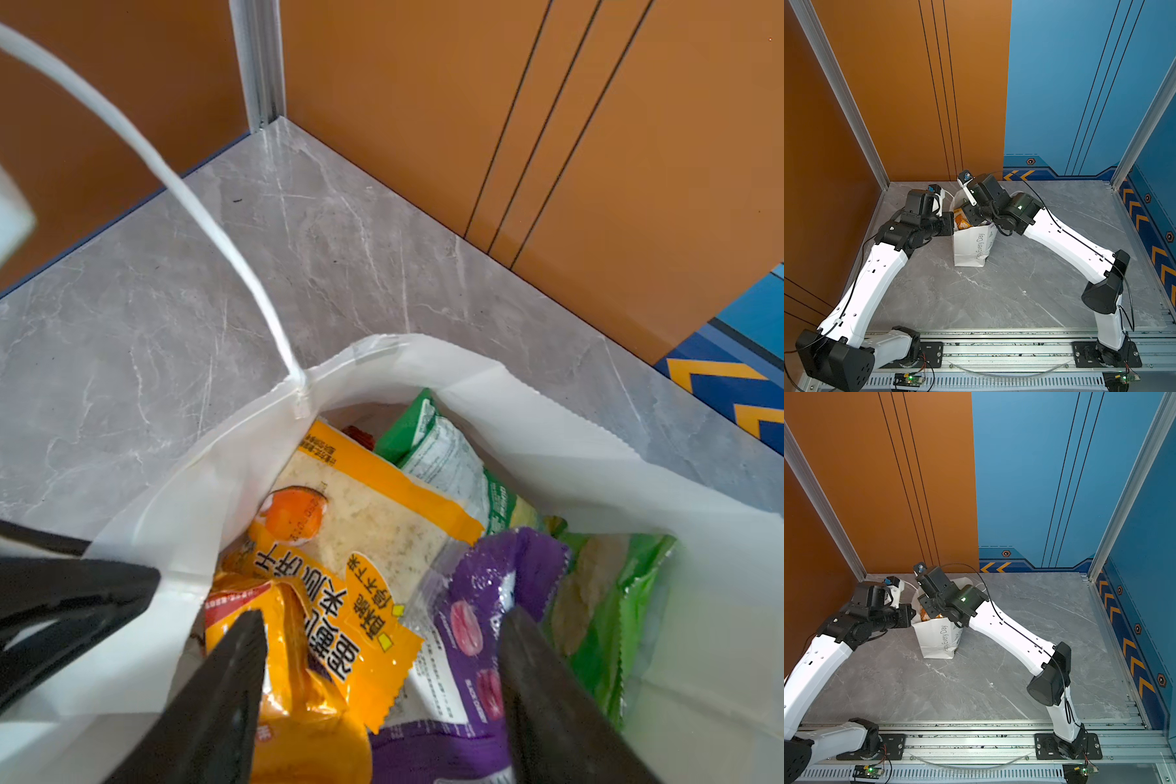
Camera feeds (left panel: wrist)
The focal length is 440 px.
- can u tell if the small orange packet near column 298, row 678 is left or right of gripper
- left
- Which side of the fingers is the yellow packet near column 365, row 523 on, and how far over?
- left by 0.2 inches
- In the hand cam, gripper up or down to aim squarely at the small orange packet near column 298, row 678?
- down
